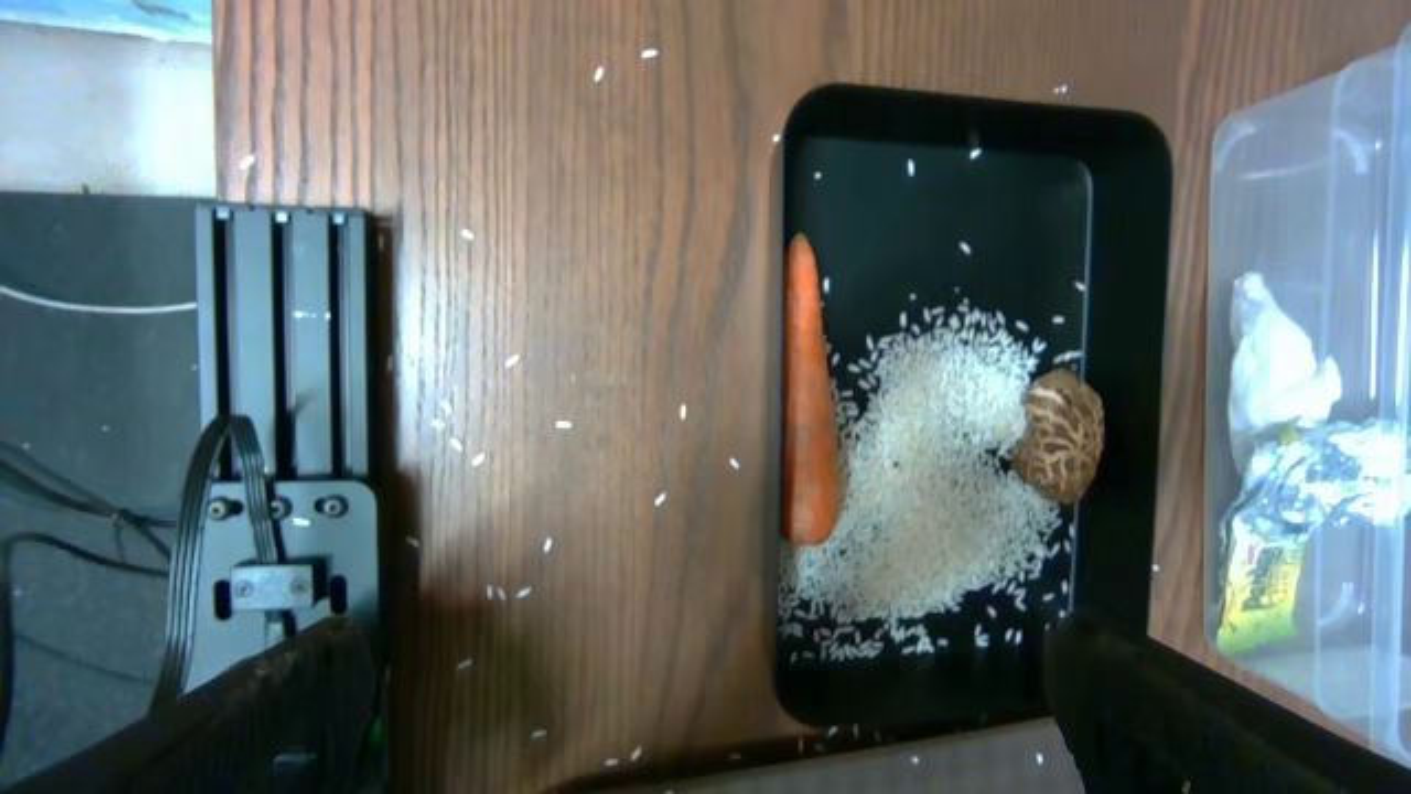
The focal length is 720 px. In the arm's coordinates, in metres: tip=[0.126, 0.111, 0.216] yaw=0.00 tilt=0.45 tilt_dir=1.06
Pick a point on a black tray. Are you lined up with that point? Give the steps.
Black tray: pixel (1050, 199)
Going straight down, the gripper lands at: (591, 438)
Offset right in the image ≈ 0.222 m
Offset up in the image ≈ 0.115 m
Image right, in the arm's axes = (cos(yaw), sin(yaw)) = (cos(0.00), sin(0.00)) = (1.000, 0.000)
Image up, in the arm's axes = (-sin(yaw), cos(yaw)) = (0.000, 1.000)
Move = offset right × image right + offset up × image up = 0.222 × (1.000, 0.000) + 0.115 × (0.000, 1.000) = (0.222, 0.115) m
Goal = tip + move = (0.126, 0.111) + (0.222, 0.115) = (0.348, 0.226) m
Length of the move = √(0.222² + 0.115²) = 0.250 m
Lined up (within 0.02 m)? 0.250 ≥ 0.02, so no
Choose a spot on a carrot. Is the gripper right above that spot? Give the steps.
Carrot: pixel (810, 428)
Going straight down, the gripper lands at: (591, 438)
Offset right in the image ≈ 0.092 m
Offset up in the image ≈ 0.006 m
Image right, in the arm's axes = (cos(yaw), sin(yaw)) = (cos(0.00), sin(0.00)) = (1.000, 0.000)
Image up, in the arm's axes = (-sin(yaw), cos(yaw)) = (0.000, 1.000)
Move = offset right × image right + offset up × image up = 0.092 × (1.000, 0.000) + 0.006 × (0.000, 1.000) = (0.092, 0.006) m
Goal = tip + move = (0.126, 0.111) + (0.092, 0.006) = (0.218, 0.117) m
Length of the move = √(0.092² + 0.006²) = 0.092 m
Lined up (within 0.02 m)? 0.092 ≥ 0.02, so no
